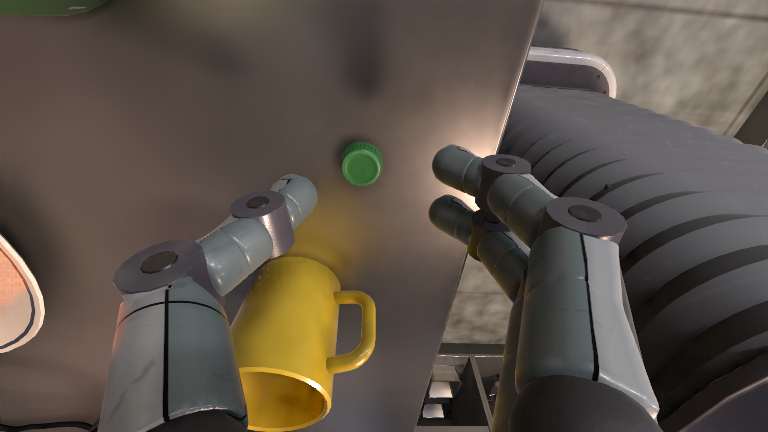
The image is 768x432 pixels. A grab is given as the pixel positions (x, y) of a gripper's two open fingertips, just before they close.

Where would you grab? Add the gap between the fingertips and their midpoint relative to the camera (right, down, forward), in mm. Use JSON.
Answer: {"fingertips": [[323, 157], [397, 165]], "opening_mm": 47, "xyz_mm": [-15, -35, 191]}

